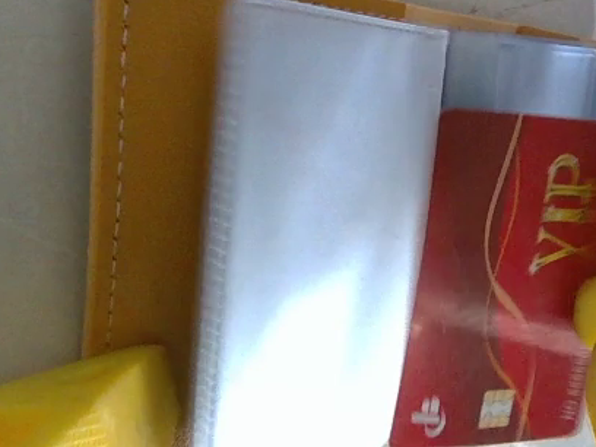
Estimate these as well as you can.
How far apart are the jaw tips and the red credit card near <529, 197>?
58 millimeters
